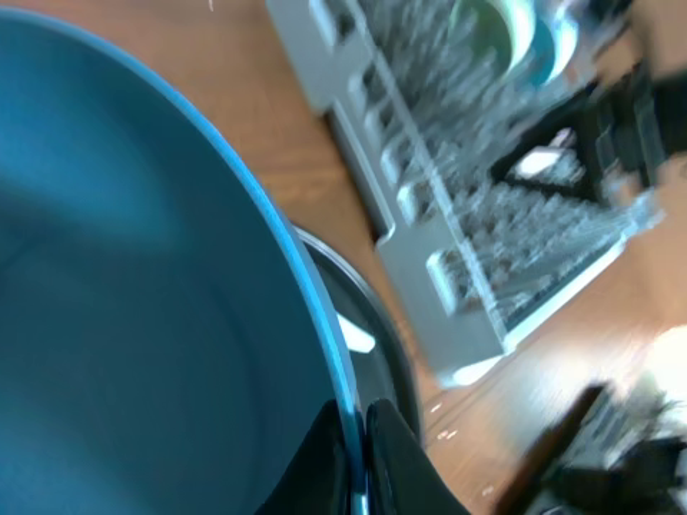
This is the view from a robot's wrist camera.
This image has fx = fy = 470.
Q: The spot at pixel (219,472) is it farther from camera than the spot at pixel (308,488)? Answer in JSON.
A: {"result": true}
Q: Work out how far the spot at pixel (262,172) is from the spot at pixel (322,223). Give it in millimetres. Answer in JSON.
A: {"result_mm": 75}
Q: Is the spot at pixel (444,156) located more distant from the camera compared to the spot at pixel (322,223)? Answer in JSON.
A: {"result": true}
